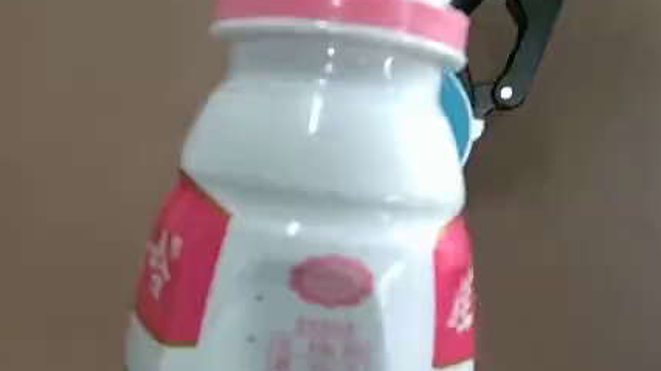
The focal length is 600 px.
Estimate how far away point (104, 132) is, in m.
0.312
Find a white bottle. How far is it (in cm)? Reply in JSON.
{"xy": [300, 340], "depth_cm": 8.4}
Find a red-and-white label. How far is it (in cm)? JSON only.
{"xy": [190, 225], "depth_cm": 8.6}
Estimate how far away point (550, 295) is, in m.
0.286
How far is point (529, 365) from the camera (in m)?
0.274
